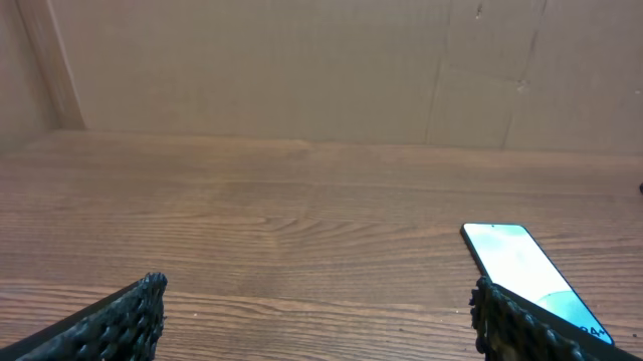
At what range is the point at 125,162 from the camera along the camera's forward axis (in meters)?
0.528

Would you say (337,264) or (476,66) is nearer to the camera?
(337,264)

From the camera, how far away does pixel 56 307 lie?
28.9 centimetres

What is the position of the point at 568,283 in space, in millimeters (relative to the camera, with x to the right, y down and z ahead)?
(245, 102, 322)

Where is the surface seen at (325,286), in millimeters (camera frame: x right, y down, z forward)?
(3, 101, 314)

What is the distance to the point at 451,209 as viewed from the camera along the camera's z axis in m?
0.430

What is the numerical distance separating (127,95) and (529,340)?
696mm

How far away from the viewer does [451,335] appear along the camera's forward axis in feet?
0.888

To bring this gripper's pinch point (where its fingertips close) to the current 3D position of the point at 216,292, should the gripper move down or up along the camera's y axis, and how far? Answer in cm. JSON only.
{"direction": "down", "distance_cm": 7.1}

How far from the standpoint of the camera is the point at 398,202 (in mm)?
441

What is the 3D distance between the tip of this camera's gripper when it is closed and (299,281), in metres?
0.233

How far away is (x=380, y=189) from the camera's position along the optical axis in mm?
471

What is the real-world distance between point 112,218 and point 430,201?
410 mm

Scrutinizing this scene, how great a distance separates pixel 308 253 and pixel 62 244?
10.82 inches

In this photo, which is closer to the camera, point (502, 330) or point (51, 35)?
point (502, 330)

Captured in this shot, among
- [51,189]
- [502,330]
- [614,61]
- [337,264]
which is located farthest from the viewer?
[614,61]

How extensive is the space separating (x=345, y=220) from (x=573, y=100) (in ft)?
1.567

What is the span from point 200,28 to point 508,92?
0.536 metres

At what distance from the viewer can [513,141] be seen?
23.77 inches

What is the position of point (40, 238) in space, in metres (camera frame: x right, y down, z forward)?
(-0.321, 0.065, 0.368)

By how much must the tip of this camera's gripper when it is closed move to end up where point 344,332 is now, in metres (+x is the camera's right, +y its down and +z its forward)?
(0.019, 0.093, 0.176)

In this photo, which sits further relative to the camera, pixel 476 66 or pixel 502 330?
pixel 476 66

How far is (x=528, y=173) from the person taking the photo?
0.522m

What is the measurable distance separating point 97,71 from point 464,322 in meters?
0.686

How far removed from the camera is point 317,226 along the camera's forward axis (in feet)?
1.292

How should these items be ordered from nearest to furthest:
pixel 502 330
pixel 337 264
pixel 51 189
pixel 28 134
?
pixel 502 330
pixel 337 264
pixel 51 189
pixel 28 134

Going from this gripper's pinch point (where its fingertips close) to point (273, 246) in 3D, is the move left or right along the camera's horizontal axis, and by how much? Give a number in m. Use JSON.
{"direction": "left", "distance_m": 0.053}
